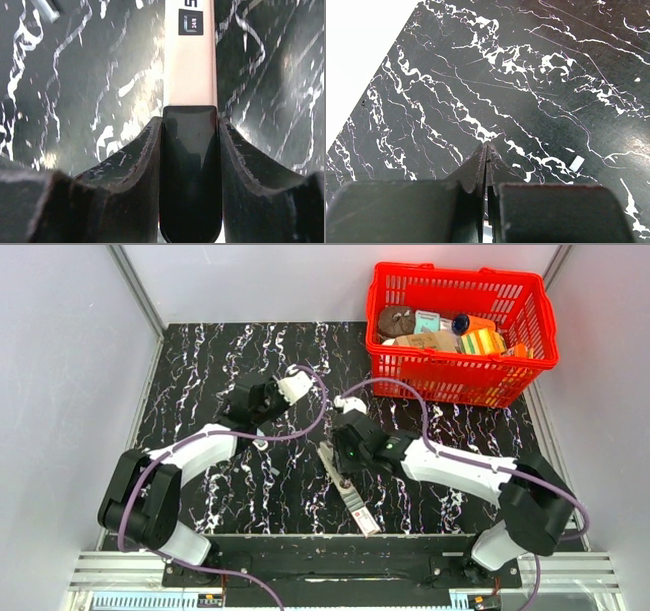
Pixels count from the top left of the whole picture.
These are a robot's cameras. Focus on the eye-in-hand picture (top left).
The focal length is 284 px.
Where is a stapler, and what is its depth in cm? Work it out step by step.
Location: (192, 37)
Edges: (163, 112), (217, 112)
Size in pixels = 217 - 163 = 54 px
Actual size ≈ 2.5 cm
Depth = focal length * actual size / size in pixels = 284 * 2.5 / 54 = 13.1 cm
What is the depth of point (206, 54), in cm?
14.2
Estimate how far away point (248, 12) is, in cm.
21.1
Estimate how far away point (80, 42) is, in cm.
24.7
